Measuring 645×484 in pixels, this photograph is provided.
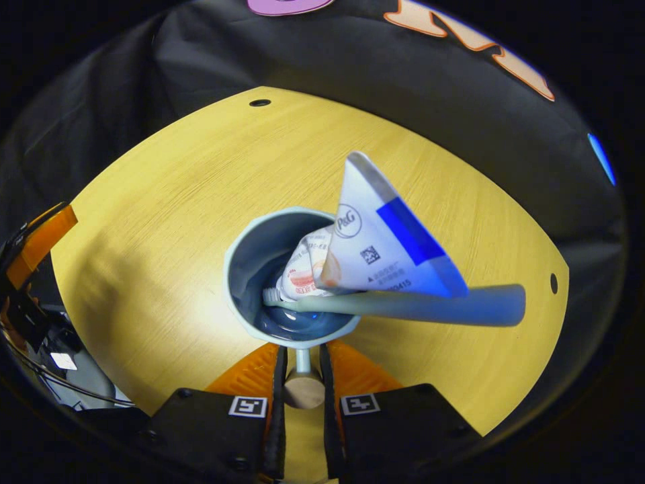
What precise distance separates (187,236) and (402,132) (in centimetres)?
49.1

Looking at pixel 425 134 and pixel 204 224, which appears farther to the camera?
pixel 425 134

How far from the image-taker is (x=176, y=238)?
0.23m

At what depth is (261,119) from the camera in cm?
37.8

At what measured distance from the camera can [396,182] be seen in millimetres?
321

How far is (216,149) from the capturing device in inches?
12.54

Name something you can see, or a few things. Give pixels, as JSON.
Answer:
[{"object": "pale grey-green cup", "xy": [254, 269]}, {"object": "grey toothbrush", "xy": [430, 306]}]

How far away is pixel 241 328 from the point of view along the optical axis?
0.644ft

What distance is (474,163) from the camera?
0.40m

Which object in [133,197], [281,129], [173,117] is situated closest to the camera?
[133,197]

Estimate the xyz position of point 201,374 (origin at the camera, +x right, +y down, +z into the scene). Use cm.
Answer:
(-12.5, 16.2, 16.2)

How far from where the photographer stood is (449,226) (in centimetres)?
29.1

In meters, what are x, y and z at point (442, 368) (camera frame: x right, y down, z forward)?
(0.151, 0.169, 0.188)

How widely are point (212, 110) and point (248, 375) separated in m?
0.61

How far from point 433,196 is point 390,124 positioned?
0.26 metres

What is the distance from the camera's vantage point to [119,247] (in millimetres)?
214

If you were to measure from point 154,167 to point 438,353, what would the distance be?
1.820 feet

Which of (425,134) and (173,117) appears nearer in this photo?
(425,134)
